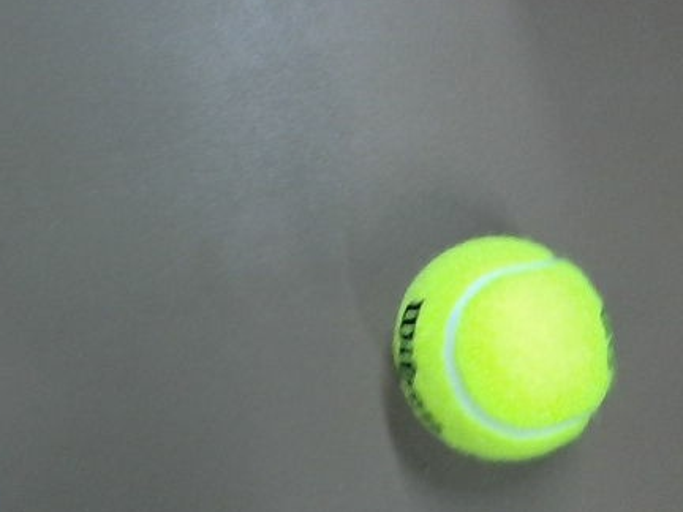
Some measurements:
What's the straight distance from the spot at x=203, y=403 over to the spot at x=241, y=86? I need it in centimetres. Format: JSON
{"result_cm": 11.4}

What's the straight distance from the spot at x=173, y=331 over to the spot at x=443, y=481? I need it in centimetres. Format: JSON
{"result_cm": 9.9}

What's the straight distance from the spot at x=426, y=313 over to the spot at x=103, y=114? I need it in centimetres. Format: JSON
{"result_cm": 13.2}

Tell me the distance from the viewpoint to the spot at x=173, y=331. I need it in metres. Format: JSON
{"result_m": 0.236}

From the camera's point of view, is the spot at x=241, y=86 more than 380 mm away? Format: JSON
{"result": false}

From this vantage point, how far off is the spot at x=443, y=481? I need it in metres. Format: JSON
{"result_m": 0.240}

